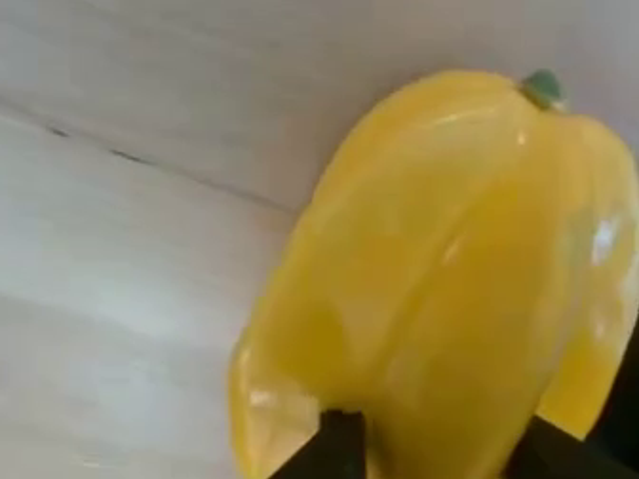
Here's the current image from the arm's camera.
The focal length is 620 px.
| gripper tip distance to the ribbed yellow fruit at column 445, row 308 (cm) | 3 |
